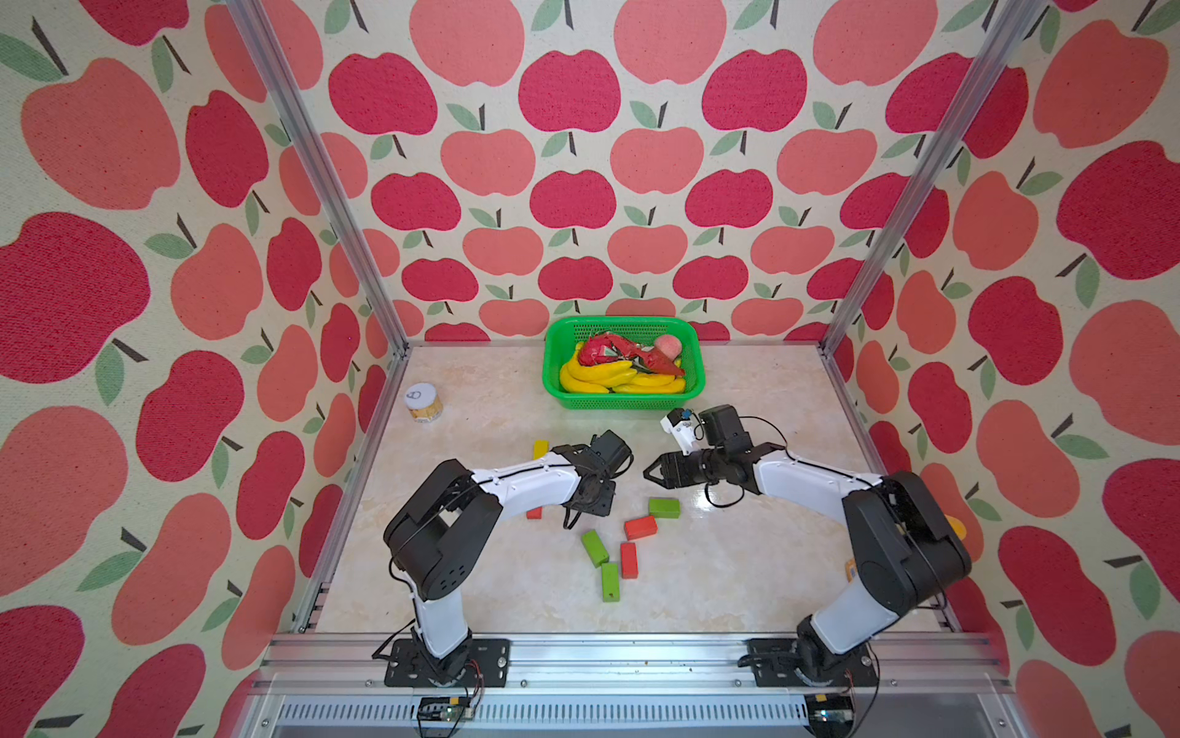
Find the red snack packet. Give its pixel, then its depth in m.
(598, 349), 1.104 m
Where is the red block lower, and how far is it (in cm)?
(629, 551), 86.3 cm
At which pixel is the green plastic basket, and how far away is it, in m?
(562, 334), 1.153 m
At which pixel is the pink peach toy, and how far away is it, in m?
(672, 345), 1.135 m
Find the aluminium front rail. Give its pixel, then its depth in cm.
(976, 697), 73.0 cm
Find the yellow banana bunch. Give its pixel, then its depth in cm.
(623, 377), 104.9 cm
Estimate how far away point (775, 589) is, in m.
0.838
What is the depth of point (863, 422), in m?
1.130
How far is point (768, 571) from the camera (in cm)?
85.8
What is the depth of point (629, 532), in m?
0.909
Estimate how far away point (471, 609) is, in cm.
82.0
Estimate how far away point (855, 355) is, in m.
1.168
